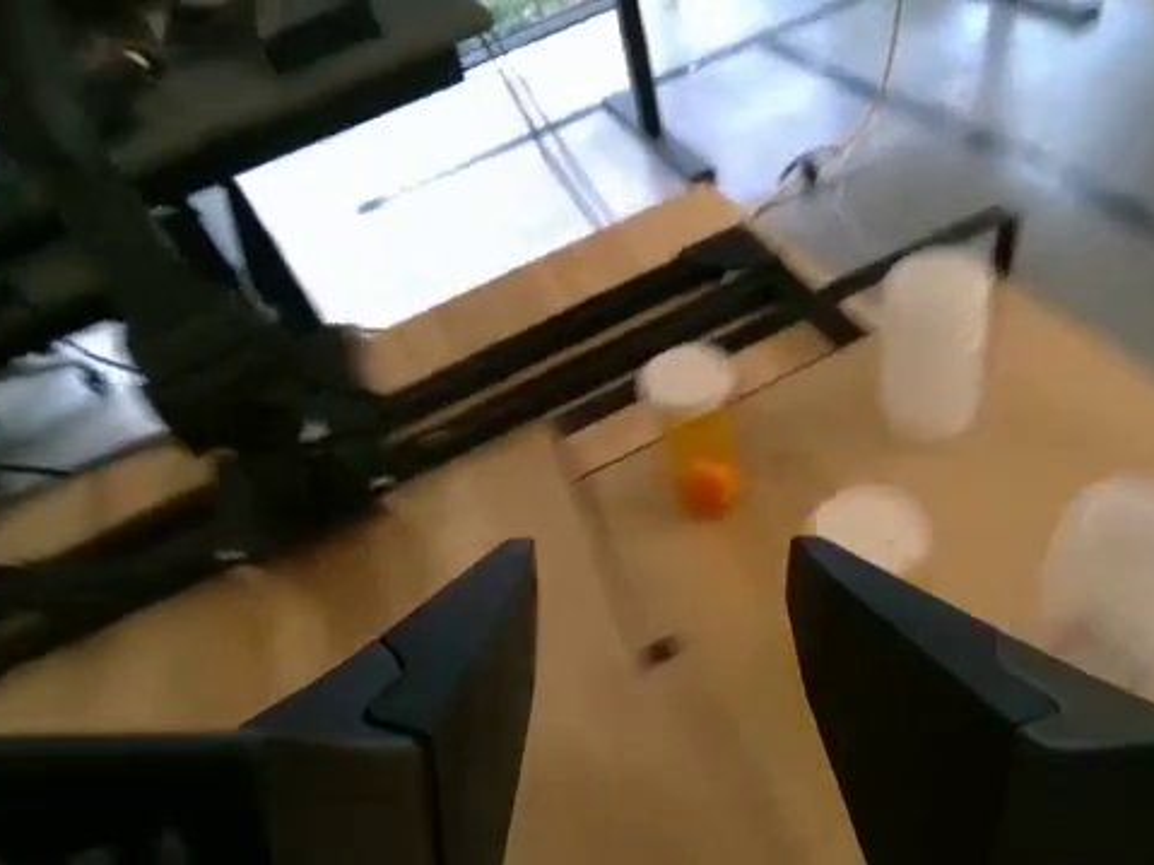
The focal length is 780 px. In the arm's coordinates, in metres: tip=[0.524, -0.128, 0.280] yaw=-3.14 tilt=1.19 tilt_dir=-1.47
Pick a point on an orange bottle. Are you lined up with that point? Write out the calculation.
Orange bottle: pixel (695, 451)
Going straight down, the gripper lands: below the image
Error right in the image: about -0.003 m
Error up in the image: about 0.117 m
Image right, in the arm's axes = (cos(yaw), sin(yaw)) = (cos(-3.14), sin(-3.14)) = (-1.000, -0.002)
Image up, in the arm's axes = (-sin(yaw), cos(yaw)) = (0.002, -1.000)
Move = error right * image right + error up * image up = -0.003 * (-1.000, -0.002) + 0.117 * (0.002, -1.000) = (0.003, -0.117) m
Target = tip + move = (0.524, -0.128) + (0.003, -0.117) = (0.527, -0.245) m
Distance to move = sqrt(0.003^2 + (-0.117)^2) = 0.117 m
Lined up (within 0.02 m)? 0.117 >= 0.02, so no
